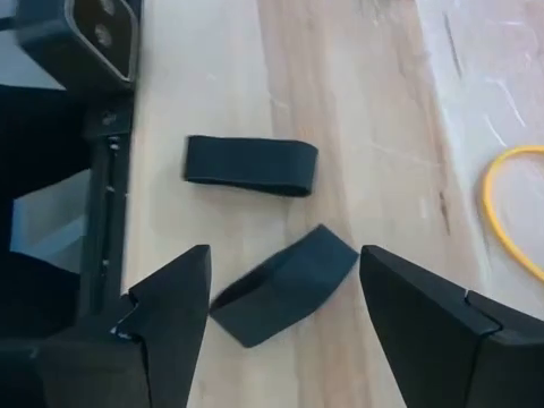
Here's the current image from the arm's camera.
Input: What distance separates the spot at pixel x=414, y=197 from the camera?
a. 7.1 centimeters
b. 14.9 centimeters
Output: b. 14.9 centimeters
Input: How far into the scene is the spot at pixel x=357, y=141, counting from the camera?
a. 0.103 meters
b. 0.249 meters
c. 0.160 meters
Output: c. 0.160 meters
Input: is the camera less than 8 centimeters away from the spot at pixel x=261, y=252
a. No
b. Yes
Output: a. No
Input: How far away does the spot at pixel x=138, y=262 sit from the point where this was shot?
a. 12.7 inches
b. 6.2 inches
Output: b. 6.2 inches
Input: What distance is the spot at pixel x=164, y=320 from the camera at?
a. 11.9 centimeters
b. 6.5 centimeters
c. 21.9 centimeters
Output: b. 6.5 centimeters
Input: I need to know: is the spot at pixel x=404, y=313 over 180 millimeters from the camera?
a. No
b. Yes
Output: a. No
